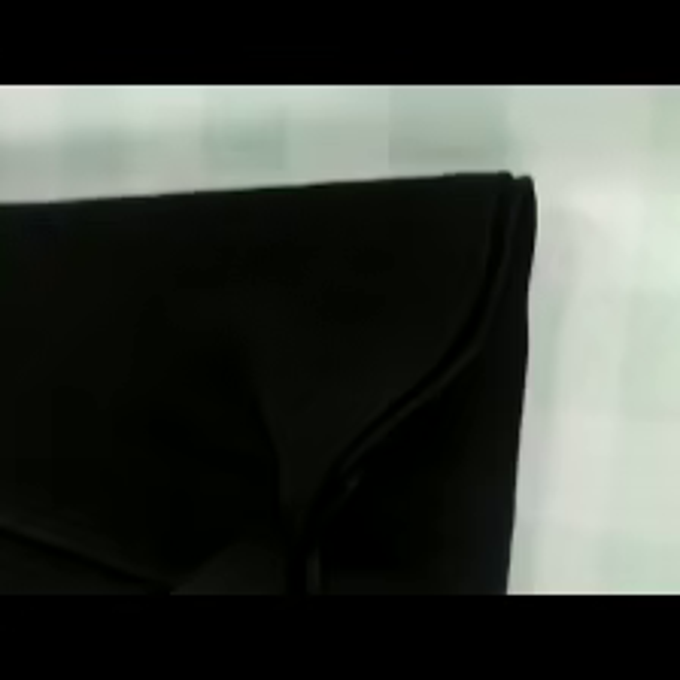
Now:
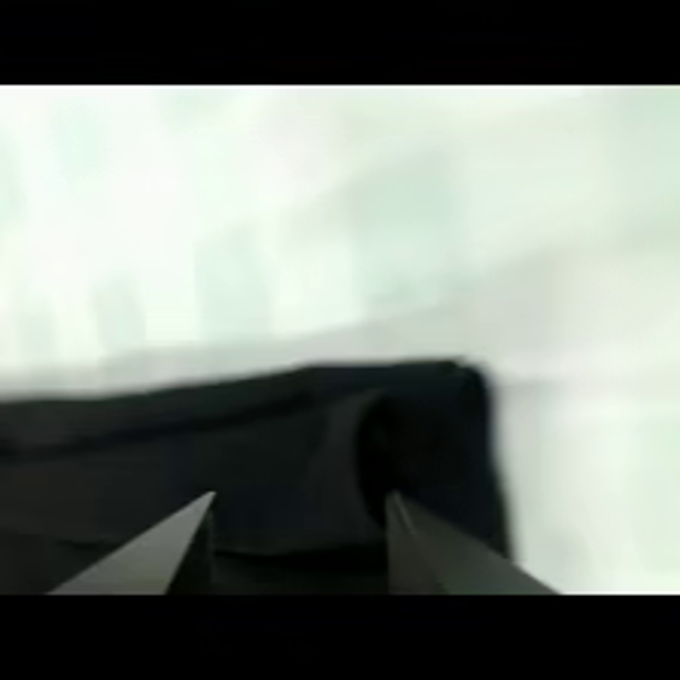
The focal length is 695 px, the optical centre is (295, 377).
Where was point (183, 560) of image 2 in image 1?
on the gripper
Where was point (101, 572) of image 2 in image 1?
moved
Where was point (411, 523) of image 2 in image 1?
on the gripper
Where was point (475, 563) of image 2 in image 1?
on the gripper
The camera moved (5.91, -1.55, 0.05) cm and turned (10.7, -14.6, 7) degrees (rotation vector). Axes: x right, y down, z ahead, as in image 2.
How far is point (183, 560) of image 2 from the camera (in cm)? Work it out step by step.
Match in image 1: it moves with the camera, so can't triangulate
Estimated depth: about 15.6 cm
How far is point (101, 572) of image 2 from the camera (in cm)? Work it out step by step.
Match in image 1: it moved, so can't triangulate
Estimated depth: about 13.9 cm
